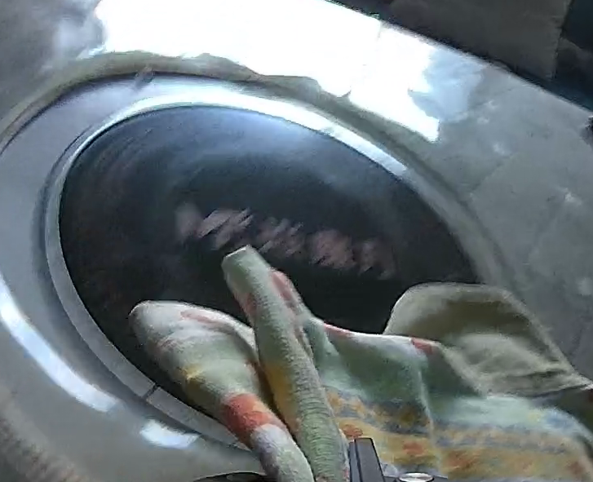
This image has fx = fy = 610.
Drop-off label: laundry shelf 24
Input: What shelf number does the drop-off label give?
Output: The label gives shelf number 24.
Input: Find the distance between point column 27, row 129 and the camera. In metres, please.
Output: Close to 0.279 m.
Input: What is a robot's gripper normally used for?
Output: It is normally used for grasping and holding objects.
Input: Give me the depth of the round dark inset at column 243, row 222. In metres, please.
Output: Looks like 0.296 m.
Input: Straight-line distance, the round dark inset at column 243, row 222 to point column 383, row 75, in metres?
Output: Around 0.239 m, point to point.
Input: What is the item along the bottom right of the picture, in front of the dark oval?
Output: It is a soft, pale green piece of fabric with a colourful pattern.
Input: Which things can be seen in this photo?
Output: A patterned pale green cloth, a dark round panel with a shiny rim, a grey surface around it, and part of a dark gripper are in view.
